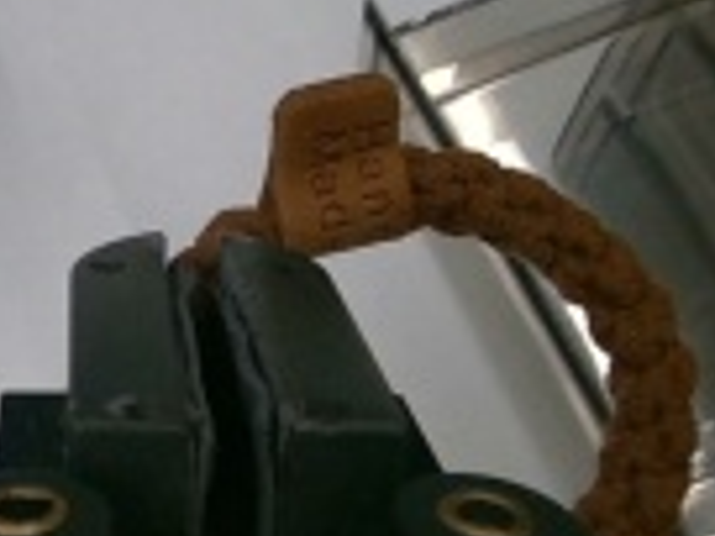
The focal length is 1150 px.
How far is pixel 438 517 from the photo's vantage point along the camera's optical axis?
0.234ft

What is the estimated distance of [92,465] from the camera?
0.07m

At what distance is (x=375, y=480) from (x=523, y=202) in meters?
0.03

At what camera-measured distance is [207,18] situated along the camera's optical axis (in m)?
0.29

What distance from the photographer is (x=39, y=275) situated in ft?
0.86

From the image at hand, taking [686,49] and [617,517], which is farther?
[686,49]

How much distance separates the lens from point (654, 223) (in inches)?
10.09

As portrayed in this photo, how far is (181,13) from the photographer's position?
0.968ft

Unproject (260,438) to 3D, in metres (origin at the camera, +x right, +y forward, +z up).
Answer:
(-0.007, 0.077, -0.011)

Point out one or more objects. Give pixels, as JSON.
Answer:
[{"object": "braided orange bracelet", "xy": [601, 333]}]

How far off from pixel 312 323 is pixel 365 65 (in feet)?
0.70

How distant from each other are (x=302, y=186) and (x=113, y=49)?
0.21 meters

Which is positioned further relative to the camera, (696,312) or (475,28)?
(696,312)

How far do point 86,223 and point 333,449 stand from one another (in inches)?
8.11

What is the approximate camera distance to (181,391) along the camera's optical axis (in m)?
0.08

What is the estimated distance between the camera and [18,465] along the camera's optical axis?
81 mm

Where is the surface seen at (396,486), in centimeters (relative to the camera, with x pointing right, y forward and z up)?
(0.2, 7.5, -1.4)

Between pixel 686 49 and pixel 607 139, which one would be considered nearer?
pixel 686 49
